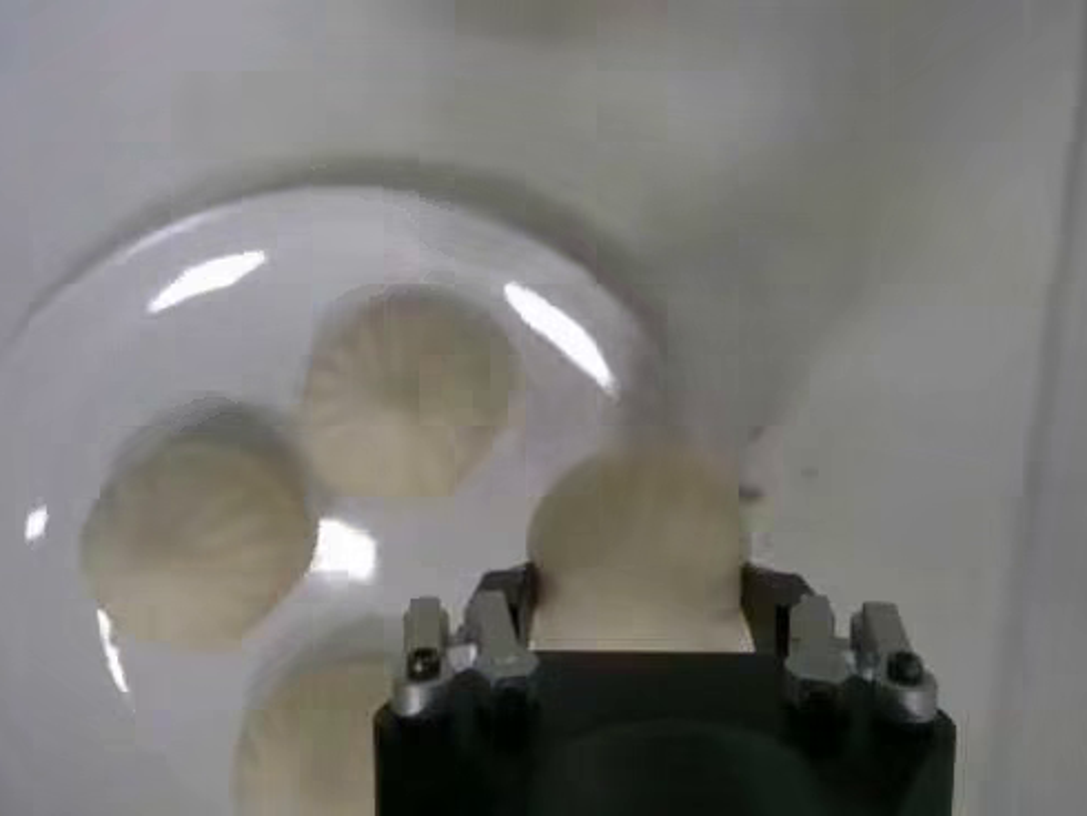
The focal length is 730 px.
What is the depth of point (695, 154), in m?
0.388
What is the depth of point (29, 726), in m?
0.326
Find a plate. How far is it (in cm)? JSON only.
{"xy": [87, 721], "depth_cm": 33.2}
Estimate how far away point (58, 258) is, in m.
0.329
